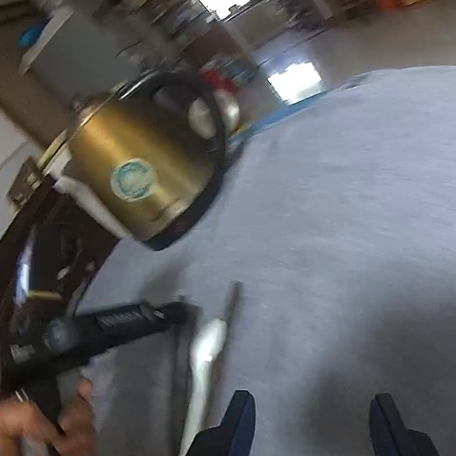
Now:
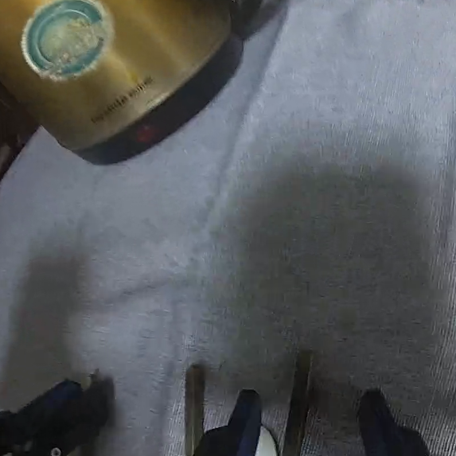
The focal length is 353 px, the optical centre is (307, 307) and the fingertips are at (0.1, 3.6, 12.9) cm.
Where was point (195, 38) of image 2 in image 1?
[196, 174]
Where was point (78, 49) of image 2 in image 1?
[140, 185]
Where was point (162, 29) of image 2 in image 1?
[178, 172]
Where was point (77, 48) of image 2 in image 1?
[139, 185]
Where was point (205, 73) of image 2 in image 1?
[205, 192]
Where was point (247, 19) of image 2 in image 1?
[221, 161]
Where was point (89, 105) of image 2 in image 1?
[149, 212]
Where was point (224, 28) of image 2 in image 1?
[209, 167]
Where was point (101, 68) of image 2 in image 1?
[153, 194]
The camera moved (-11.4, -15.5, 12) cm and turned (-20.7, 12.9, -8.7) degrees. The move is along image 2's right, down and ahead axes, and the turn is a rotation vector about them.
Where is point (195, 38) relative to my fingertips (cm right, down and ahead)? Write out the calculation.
In image 1: (196, 174)
Lens distortion: too large to triangulate
Estimated depth ~ 15.9 cm
Right of the camera ~ -6.8 cm
Down from the camera ~ -16.3 cm
From the fingertips = (right, down, depth) - fingertips = (-6.8, -16.3, 15.9) - (0.1, 3.6, 12.9) = (-6.9, -19.9, 3.0) cm
Between the fingers? no
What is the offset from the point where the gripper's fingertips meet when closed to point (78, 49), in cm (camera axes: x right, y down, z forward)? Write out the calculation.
In image 1: (140, 185)
Lens distortion: too large to triangulate
Estimated depth ~ 12.0 cm
Right of the camera ~ -12.4 cm
Down from the camera ~ -14.0 cm
From the fingertips = (right, down, depth) - fingertips = (-12.4, -14.0, 12.0) - (0.1, 3.6, 12.9) = (-12.5, -17.6, -0.9) cm
Between the fingers? no
